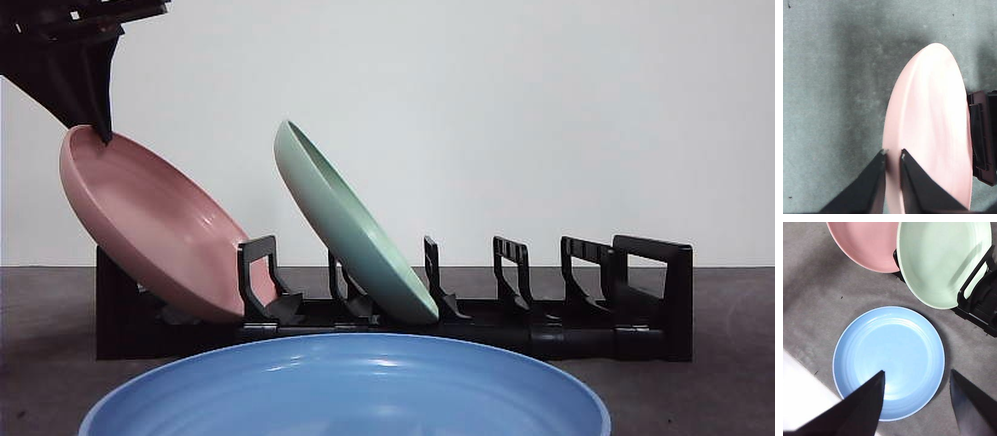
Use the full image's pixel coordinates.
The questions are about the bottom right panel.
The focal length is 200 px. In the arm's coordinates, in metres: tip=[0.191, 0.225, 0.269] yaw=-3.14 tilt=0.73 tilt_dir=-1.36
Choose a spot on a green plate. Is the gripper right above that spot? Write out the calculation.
Green plate: pixel (944, 258)
Spot straight below the gripper: (940, 391)
Error right in the picture ~ 0.015 m
Error up in the picture ~ 0.223 m
Picture right, in the arm's axes = (cos(yaw), sin(yaw)) = (cos(-3.14), sin(-3.14)) = (-1.000, -0.002)
Picture up, in the arm's axes = (-sin(yaw), cos(yaw)) = (0.002, -1.000)
Move = error right * picture right + error up * picture up = 0.015 * (-1.000, -0.002) + 0.223 * (0.002, -1.000) = (-0.015, -0.223) m
New position = tip + move = (0.191, 0.225) + (-0.015, -0.223) = (0.176, 0.002) m
Length of the move = sqrt((-0.015)**2 + (-0.223)**2) = 0.224 m
Lined up (within 0.02 m)? 0.224 >= 0.02, so no
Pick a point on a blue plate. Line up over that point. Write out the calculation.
Blue plate: pixel (888, 360)
Spot straight below the gripper: (940, 391)
Error right in the picture ~ -0.094 m
Error up in the picture ~ 0.053 m
Picture right, in the arm's axes = (cos(yaw), sin(yaw)) = (cos(-3.14), sin(-3.14)) = (-1.000, -0.002)
Picture up, in the arm's axes = (-sin(yaw), cos(yaw)) = (0.002, -1.000)
Move = error right * picture right + error up * picture up = -0.094 * (-1.000, -0.002) + 0.053 * (0.002, -1.000) = (0.094, -0.053) m
New position = tip + move = (0.191, 0.225) + (0.094, -0.053) = (0.285, 0.172) m
Length of the move = sqrt(0.094**2 + (-0.053)**2) = 0.108 m
Lined up before moving (within 0.02 m)? 0.108 >= 0.02, so no
